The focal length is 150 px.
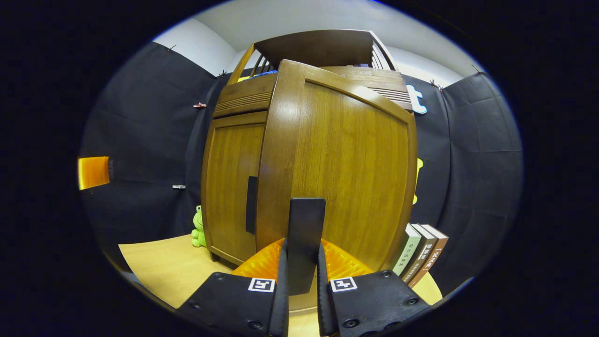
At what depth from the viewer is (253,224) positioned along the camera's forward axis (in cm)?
31.5

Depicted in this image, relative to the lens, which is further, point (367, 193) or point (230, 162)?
point (230, 162)

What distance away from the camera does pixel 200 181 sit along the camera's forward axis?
0.89 m

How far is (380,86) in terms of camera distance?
254mm

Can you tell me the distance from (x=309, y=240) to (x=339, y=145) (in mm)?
118

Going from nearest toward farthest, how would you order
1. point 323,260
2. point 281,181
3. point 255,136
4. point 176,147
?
point 323,260 < point 281,181 < point 255,136 < point 176,147

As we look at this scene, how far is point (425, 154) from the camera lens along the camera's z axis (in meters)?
0.64

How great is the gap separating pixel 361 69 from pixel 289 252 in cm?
43.7

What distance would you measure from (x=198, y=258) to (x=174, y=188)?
0.61 meters

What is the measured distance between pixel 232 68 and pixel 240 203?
1.49m

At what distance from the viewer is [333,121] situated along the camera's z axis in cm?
16.0

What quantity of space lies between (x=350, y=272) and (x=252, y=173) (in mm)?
321

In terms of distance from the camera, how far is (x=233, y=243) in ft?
1.23

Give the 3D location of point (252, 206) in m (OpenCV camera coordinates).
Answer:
(-0.109, 0.088, 0.316)

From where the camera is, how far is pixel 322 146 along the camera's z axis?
0.16 metres

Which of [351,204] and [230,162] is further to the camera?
[230,162]

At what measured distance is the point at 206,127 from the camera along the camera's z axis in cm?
89.8

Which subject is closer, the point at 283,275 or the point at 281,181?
the point at 283,275

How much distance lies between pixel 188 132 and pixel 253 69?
69.3 centimetres

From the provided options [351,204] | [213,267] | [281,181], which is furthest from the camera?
[213,267]

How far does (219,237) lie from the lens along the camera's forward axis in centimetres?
39.2

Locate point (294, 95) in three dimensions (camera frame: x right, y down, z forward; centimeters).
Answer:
(-0.7, -9.2, 14.1)

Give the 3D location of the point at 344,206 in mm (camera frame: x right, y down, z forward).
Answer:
(54, 47, 172)
